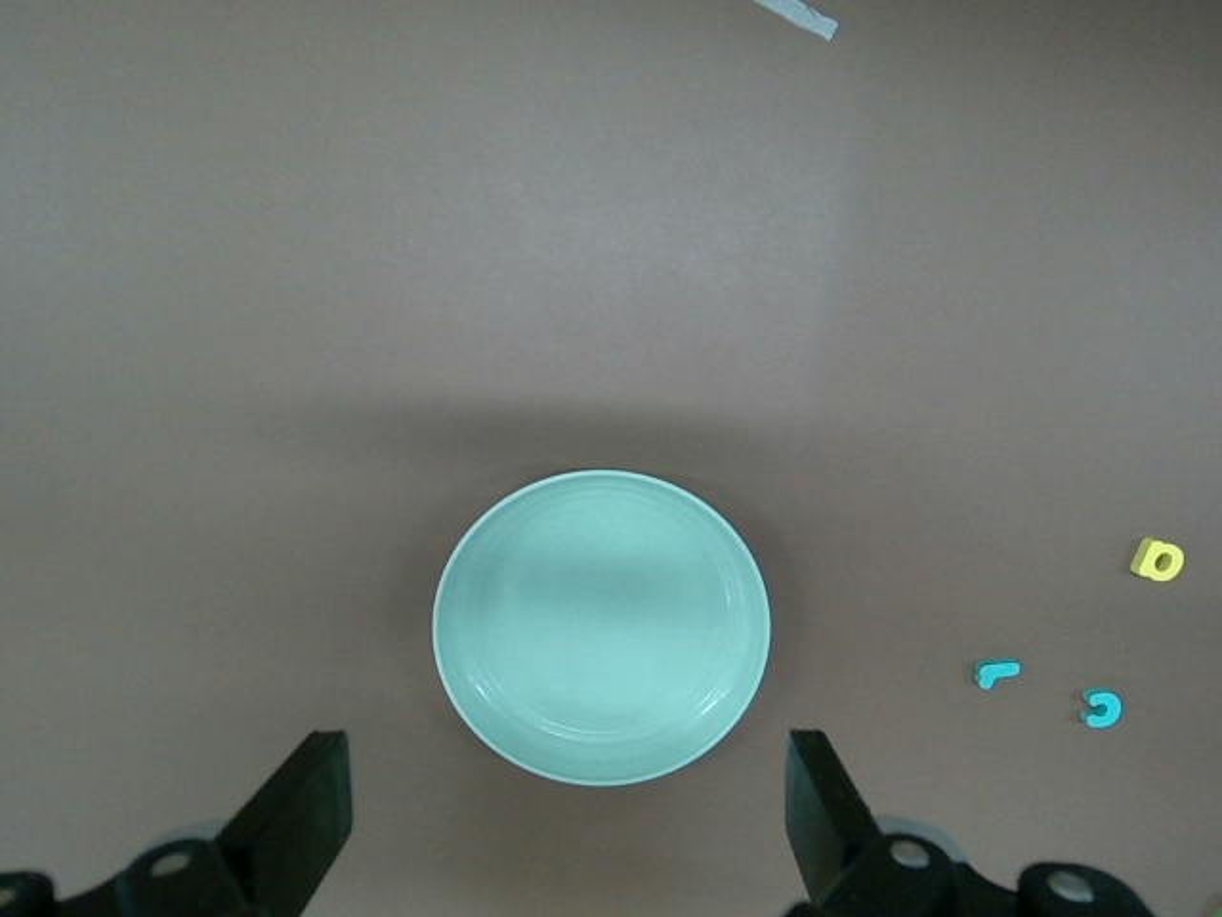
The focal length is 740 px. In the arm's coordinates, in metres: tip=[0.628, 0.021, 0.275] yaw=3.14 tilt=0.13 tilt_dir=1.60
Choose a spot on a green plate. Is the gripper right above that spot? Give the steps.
Green plate: at (600, 612)
Spot straight below the gripper: (596, 474)
Error right in the image ≈ 0.000 m
Error up in the image ≈ -0.089 m
Image right, in the arm's axes = (cos(yaw), sin(yaw)) = (cos(3.14), sin(3.14)) = (-1.000, 0.002)
Image up, in the arm's axes = (-sin(yaw), cos(yaw)) = (-0.002, -1.000)
Move = error right × image right + error up × image up = 0.000 × (-1.000, 0.002) + (-0.089) × (-0.002, -1.000) = (0.000, 0.089) m
New position = tip + move = (0.628, 0.021) + (0.000, 0.089) = (0.628, 0.110) m
Length of the move = √(0.000² + 0.089²) = 0.089 m
Lined up (within 0.02 m)? 0.089 ≥ 0.02, so no
